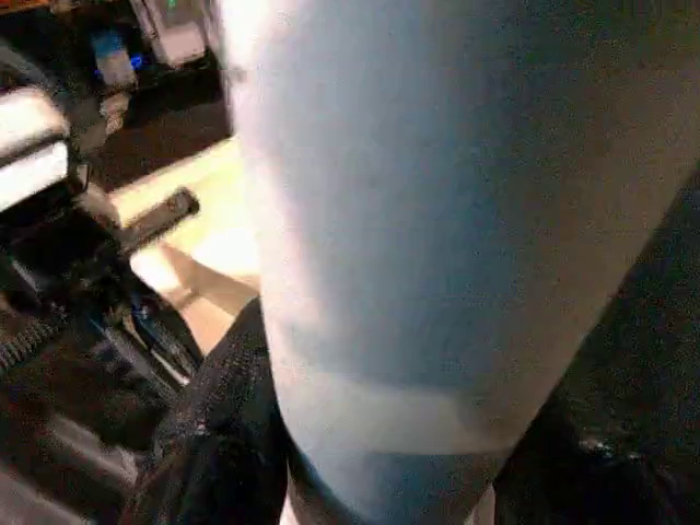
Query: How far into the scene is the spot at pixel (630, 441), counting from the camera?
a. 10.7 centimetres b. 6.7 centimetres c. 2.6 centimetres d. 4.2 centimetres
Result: b.
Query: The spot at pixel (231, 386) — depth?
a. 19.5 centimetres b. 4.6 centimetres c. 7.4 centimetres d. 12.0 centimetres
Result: c.
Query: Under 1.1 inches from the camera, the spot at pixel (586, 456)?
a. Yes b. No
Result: b.
